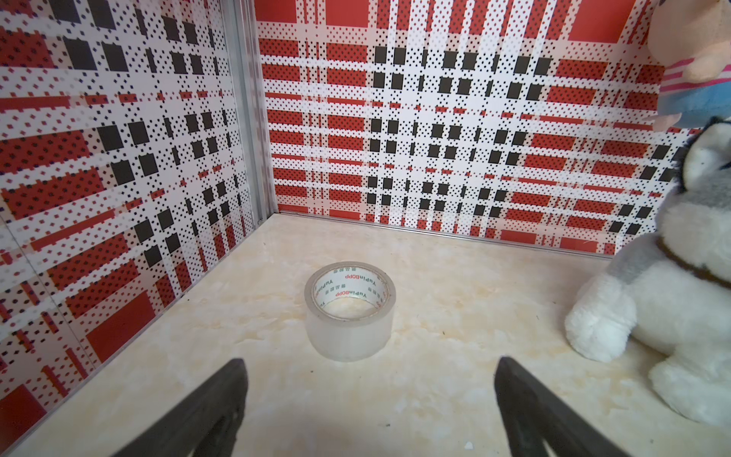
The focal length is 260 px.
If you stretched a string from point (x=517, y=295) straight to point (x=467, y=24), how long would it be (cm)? Roughly 37.3 centimeters.
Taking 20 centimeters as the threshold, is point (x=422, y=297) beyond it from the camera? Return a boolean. True
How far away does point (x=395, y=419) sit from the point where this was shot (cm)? Roughly 21.3 centimeters.
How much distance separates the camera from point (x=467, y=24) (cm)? Roughly 37.9 centimeters.
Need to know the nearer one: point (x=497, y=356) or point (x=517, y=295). Point (x=497, y=356).
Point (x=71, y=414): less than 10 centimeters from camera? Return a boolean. False
